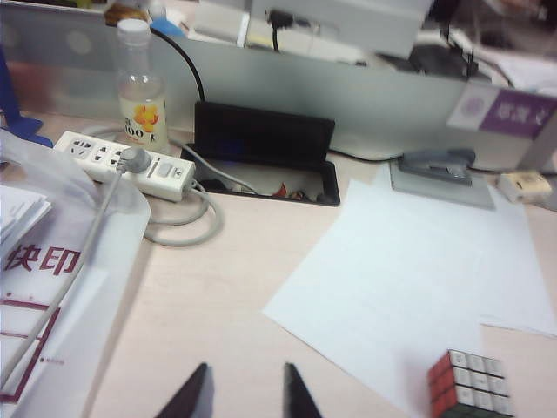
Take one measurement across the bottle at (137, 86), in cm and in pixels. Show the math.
Real span ≈ 6.0 cm
Edge pixels: (119, 88), (164, 84)
Span in the image = √((164 - 119)² + (88 - 84)²) = 45 px
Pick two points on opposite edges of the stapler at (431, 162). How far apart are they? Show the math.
Real span ≈ 11.7 cm
Edge pixels: (400, 158), (467, 167)
Span in the image = √((467 - 400)² + (167 - 158)²) = 68 px
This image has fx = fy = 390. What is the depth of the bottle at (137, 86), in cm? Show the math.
Depth = focal length · real span / span in the image = 390 · 6.0 / 45 = 52.0 cm
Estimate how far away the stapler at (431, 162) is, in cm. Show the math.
Depth = focal length · real span / span in the image = 390 · 11.7 / 68 = 67.1 cm
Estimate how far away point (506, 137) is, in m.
0.71
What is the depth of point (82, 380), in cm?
38.2
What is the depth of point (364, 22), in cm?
70.7
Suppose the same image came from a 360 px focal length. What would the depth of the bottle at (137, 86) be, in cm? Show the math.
Depth = focal length · real span / span in the image = 360 · 6.0 / 45 = 48.0 cm
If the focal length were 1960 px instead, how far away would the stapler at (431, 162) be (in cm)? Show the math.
Depth = focal length · real span / span in the image = 1960 · 11.7 / 68 = 337.2 cm
